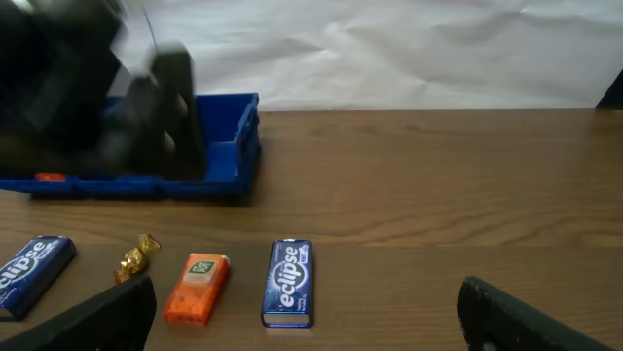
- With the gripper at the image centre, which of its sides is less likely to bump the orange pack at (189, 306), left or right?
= right
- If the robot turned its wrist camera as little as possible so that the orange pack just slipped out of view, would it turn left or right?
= right
